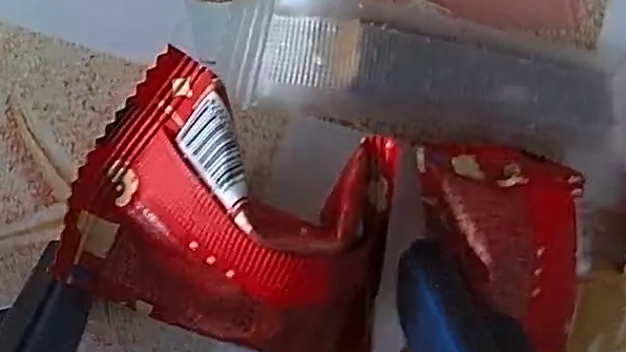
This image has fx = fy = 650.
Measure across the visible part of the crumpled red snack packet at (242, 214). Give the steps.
Physical span ~ 5.4 cm
Edge pixels: (89, 154), (380, 268)
Apparent span = sqrt((380 - 89)**2 + (268 - 154)**2) = 313 px
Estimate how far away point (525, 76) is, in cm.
12.1
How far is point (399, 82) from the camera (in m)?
0.117
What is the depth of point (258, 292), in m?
0.101
